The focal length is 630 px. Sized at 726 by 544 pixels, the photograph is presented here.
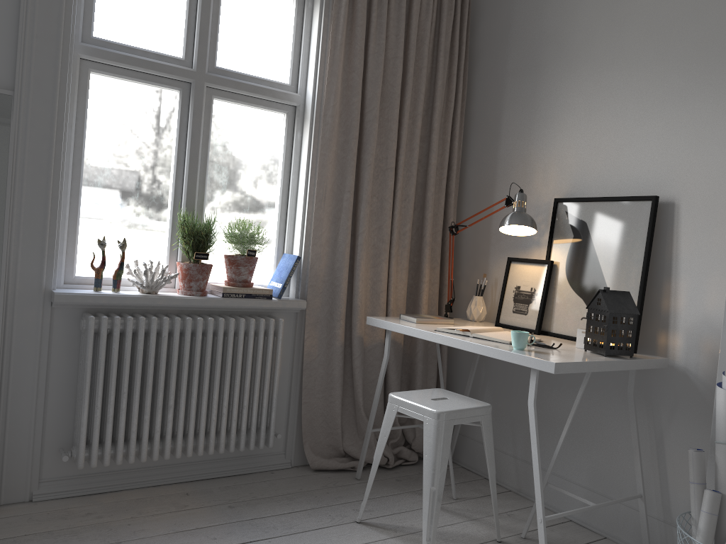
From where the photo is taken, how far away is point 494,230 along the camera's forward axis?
126 inches

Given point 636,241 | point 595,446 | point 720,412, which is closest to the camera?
point 720,412

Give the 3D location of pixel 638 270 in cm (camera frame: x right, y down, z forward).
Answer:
(108, 0, 245)

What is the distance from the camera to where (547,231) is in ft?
9.58

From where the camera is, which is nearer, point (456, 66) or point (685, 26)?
point (685, 26)

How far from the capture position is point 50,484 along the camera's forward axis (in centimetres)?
248

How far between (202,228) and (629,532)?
214cm

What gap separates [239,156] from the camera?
2.95 meters

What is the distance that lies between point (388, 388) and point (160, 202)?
4.64 ft

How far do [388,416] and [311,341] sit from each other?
70 centimetres

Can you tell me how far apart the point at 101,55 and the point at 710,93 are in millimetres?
2362

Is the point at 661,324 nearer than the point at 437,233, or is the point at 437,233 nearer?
the point at 661,324

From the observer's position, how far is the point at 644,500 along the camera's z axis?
7.78 feet

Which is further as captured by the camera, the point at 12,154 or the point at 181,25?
the point at 181,25

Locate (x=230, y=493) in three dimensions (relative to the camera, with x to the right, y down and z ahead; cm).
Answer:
(-57, 95, 268)

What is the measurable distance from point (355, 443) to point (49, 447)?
1354mm

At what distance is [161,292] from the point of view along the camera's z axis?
2717 mm

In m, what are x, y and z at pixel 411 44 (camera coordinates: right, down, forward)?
(0.24, -1.13, 3.15)

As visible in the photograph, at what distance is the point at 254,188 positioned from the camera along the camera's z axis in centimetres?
300

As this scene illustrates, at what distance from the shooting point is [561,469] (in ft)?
9.13

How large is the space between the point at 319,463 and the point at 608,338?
59.1 inches

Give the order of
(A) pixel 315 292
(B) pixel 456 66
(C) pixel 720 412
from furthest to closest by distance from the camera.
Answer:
(B) pixel 456 66
(A) pixel 315 292
(C) pixel 720 412

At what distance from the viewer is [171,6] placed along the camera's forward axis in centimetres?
273
